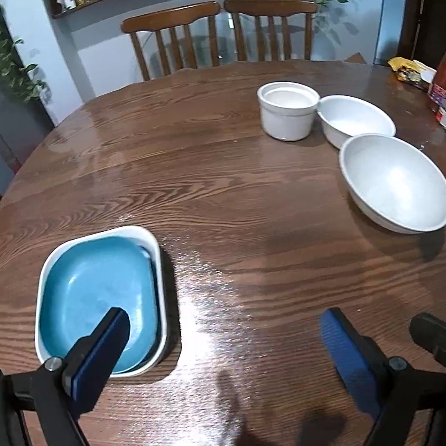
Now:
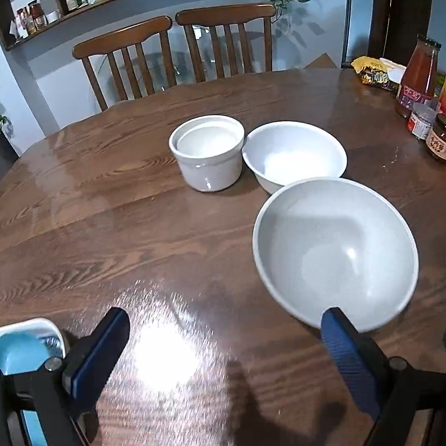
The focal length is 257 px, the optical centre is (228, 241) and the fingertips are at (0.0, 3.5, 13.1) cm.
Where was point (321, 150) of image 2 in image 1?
[375, 121]
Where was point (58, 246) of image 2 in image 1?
[137, 174]
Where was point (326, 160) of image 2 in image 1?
[379, 128]
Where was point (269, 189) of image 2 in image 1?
[336, 142]
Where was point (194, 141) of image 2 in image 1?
[278, 97]
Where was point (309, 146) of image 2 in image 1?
[365, 117]
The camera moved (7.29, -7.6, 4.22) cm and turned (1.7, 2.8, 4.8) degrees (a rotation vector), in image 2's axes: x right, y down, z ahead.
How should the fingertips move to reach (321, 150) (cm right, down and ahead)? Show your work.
In image 1: (375, 121)
Lens distortion: too large to triangulate
Depth by eye ≈ 27.6 cm
Right of the camera ≈ 11.1 cm
Down from the camera ≈ -10.7 cm
From the fingertips = (right, down, depth) - fingertips = (11.1, -10.7, 27.6) - (0.0, 3.5, 13.1) = (11.1, -14.2, 14.5) cm
Would closing now pinch that exact spot? no
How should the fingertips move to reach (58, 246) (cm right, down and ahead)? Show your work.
In image 1: (137, 174)
Lens distortion: too large to triangulate
Depth by eye ≈ 27.6 cm
Right of the camera ≈ -21.7 cm
Down from the camera ≈ 0.6 cm
From the fingertips = (right, down, depth) - fingertips = (-21.7, 0.6, 27.6) - (0.0, 3.5, 13.1) = (-21.7, -2.9, 14.5) cm
Would closing now pinch that exact spot? no
